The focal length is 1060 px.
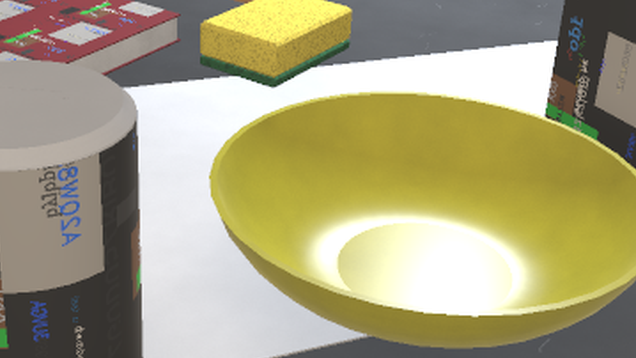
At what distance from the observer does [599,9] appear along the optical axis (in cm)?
54.8

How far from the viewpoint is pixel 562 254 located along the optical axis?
45.9 centimetres

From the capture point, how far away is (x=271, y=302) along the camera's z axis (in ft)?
1.425

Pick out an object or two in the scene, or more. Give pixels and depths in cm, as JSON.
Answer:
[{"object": "can", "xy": [22, 245], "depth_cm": 31.5}]

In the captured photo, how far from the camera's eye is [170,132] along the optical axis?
566 millimetres

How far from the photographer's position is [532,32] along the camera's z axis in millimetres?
737

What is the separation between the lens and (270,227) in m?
0.455

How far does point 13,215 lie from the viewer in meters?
0.310

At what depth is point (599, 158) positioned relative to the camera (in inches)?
18.62
